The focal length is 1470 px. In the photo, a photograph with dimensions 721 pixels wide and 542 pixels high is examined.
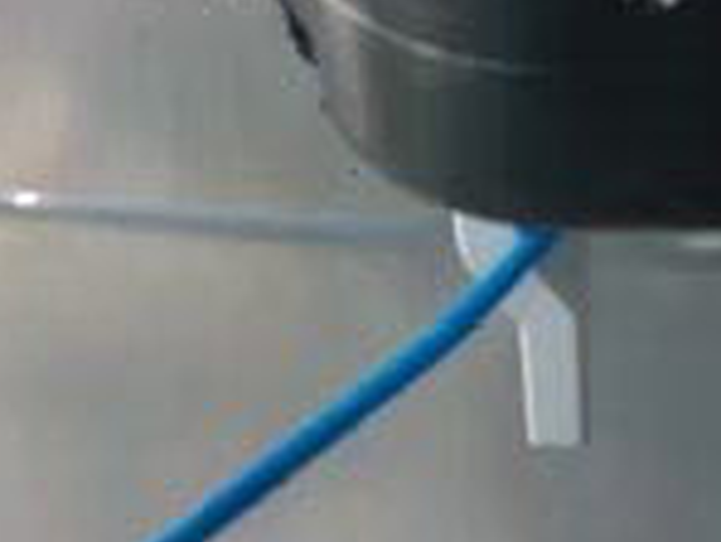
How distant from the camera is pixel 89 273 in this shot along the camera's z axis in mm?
199

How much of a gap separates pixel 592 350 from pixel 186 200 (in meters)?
0.059

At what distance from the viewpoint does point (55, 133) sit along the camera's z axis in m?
0.216

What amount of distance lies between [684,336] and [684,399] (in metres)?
0.010

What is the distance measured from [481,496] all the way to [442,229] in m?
0.043

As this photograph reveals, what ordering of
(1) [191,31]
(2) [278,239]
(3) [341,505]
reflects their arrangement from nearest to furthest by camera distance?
(3) [341,505] → (2) [278,239] → (1) [191,31]

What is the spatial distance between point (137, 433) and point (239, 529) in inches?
0.73

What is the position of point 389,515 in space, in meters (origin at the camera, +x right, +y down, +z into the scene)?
(0.003, 0.028, 0.173)

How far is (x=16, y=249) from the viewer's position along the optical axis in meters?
0.202

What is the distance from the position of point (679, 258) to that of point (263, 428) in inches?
2.39

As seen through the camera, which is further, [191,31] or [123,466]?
[191,31]

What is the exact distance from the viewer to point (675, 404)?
0.181 m

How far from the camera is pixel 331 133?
0.706ft

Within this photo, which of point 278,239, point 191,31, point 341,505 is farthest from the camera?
point 191,31

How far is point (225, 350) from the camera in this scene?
19.0 cm

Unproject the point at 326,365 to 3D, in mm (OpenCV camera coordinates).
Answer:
(-4, 12, 187)

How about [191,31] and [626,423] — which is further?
[191,31]

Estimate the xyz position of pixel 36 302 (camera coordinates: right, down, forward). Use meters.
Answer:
(-0.040, 0.004, 0.196)

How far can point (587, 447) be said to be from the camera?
178mm

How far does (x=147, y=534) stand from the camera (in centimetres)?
17.2

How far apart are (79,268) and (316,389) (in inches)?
1.44

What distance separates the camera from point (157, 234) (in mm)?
203
